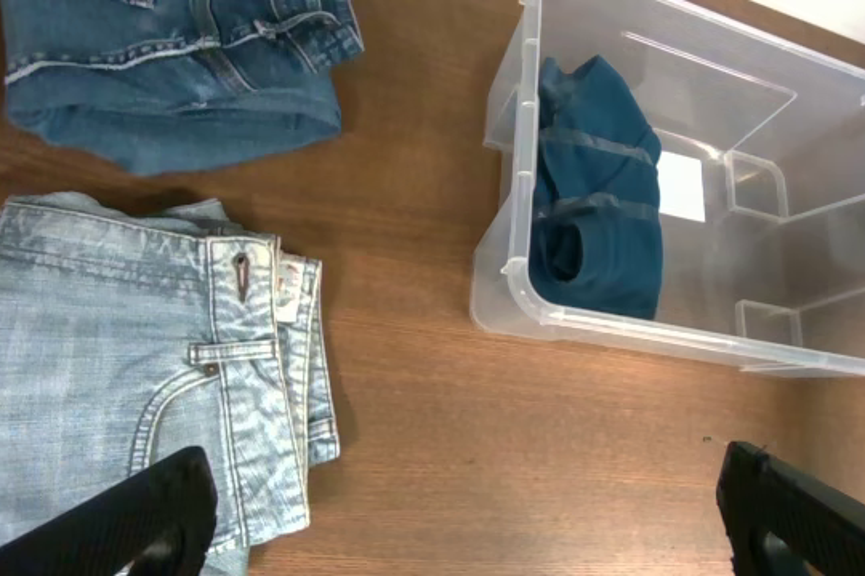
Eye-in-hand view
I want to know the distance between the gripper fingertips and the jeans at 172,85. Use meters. Around 0.351 m
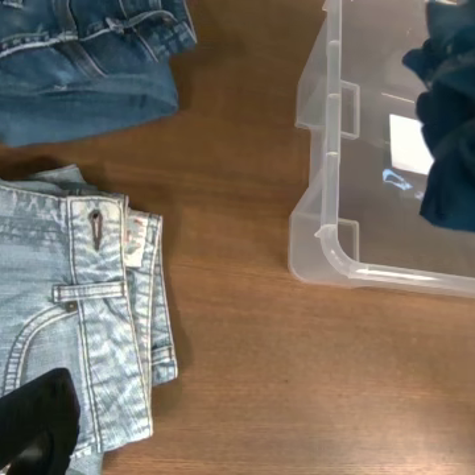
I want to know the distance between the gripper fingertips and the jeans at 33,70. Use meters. Around 0.352 m
